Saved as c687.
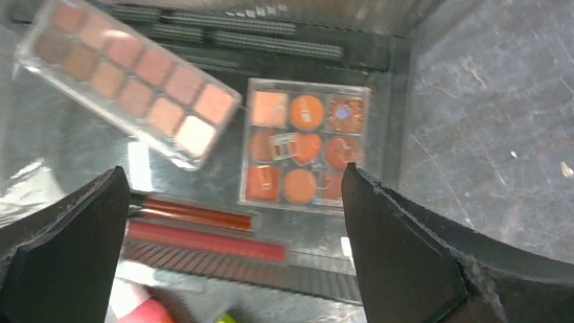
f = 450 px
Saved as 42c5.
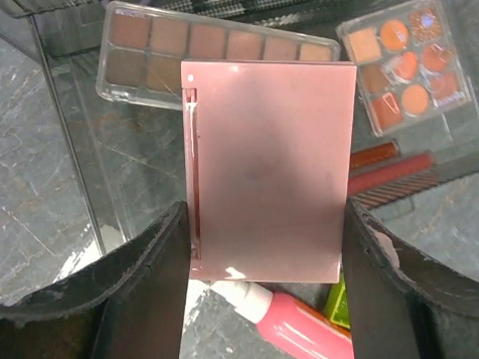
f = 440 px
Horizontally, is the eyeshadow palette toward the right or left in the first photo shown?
left
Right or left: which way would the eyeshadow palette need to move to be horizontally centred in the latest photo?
left
